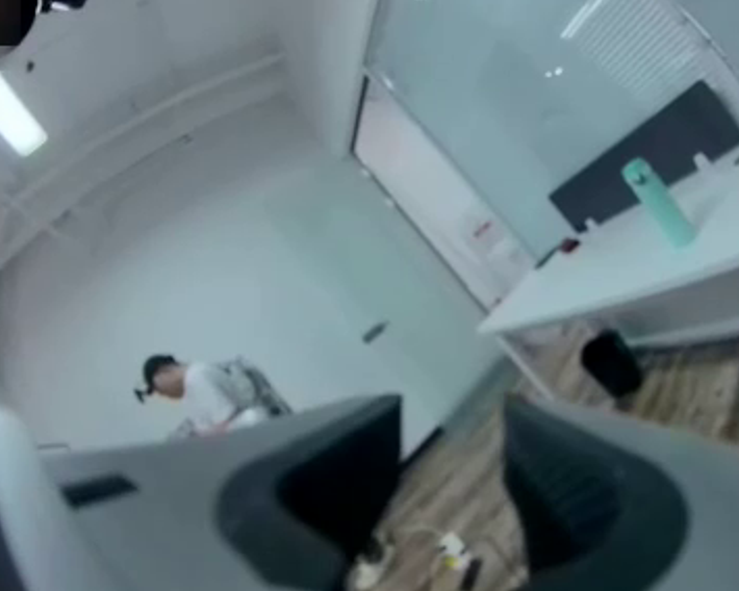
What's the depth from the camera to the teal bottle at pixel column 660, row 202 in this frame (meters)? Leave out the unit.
0.46

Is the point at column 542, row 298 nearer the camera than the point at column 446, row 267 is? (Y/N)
Y

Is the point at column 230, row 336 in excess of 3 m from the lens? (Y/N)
N

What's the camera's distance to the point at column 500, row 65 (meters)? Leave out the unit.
1.00

